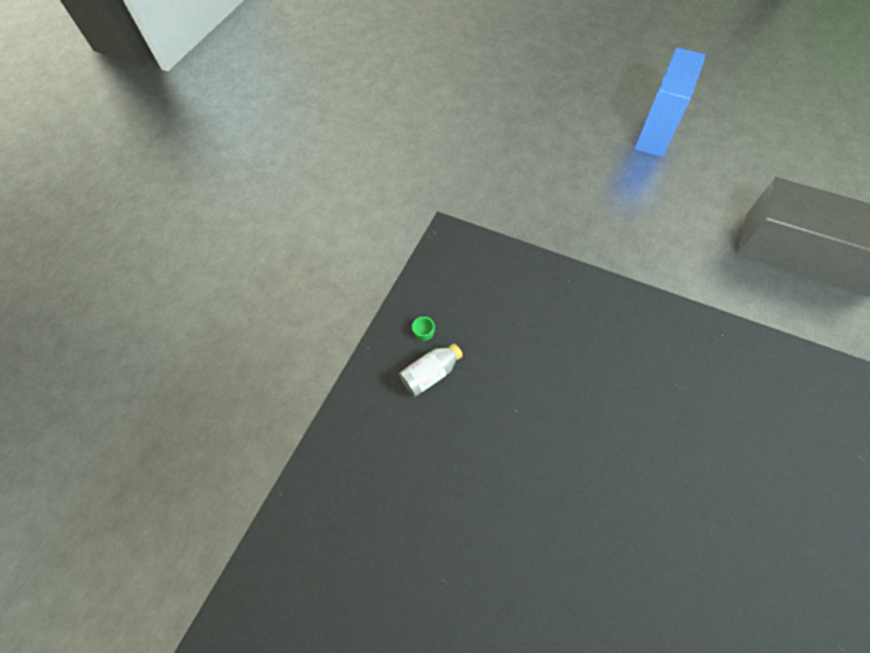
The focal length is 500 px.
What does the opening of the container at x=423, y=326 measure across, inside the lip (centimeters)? 3.9
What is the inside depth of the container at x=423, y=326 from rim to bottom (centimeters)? 1.9
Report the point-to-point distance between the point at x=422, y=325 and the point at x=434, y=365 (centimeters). 12.0
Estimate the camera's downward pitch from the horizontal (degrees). 62
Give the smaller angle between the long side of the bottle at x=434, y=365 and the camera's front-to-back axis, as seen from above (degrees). 57
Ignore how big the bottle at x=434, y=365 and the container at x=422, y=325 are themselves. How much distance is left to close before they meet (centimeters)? 3.6
